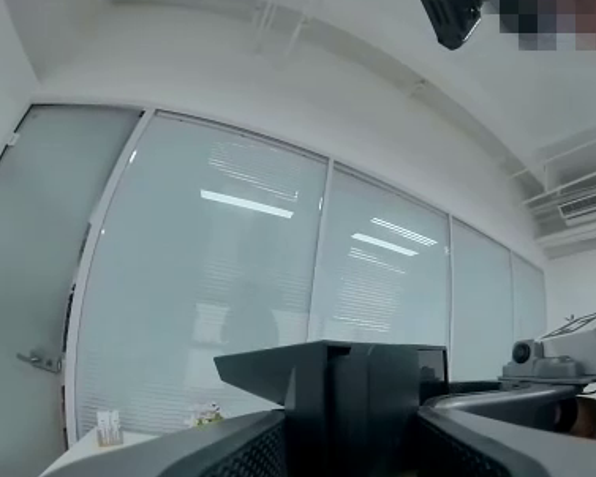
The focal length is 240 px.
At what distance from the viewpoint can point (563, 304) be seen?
5.511 ft

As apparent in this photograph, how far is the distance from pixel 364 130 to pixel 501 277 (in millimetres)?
1812

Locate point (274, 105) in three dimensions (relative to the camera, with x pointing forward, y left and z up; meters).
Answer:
(1.538, 0.175, 0.868)

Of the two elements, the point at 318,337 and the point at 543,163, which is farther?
the point at 543,163

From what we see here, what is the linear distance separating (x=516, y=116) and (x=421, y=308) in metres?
2.06

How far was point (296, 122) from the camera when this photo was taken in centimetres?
154.0

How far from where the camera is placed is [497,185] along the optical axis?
2.11 metres

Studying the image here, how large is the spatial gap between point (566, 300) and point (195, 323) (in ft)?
12.10

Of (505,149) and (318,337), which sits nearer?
(318,337)

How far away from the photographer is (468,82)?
1585 mm

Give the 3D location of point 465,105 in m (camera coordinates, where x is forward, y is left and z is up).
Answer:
(1.741, -1.397, 1.285)

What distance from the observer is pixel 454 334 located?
1366mm

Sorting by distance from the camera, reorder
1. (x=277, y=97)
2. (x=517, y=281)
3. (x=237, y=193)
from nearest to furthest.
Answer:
(x=237, y=193) < (x=277, y=97) < (x=517, y=281)

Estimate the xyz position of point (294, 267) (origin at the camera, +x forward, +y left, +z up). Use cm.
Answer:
(124.3, 1.9, -15.0)

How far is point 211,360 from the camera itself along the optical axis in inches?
39.30

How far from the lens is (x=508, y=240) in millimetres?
1893

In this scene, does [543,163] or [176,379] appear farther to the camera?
[543,163]

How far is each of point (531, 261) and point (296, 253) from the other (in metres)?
2.80

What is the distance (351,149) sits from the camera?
5.238 feet

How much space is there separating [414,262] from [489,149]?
195.9 cm

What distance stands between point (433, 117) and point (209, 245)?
89.95 inches

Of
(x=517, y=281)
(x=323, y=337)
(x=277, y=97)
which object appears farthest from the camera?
(x=517, y=281)

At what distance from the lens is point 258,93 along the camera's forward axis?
5.036 ft
